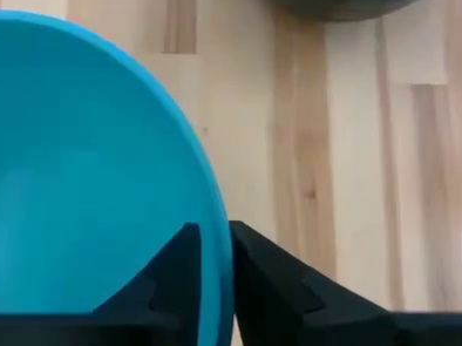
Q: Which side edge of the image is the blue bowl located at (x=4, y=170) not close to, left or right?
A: right
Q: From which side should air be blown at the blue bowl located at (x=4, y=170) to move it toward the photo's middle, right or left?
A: left
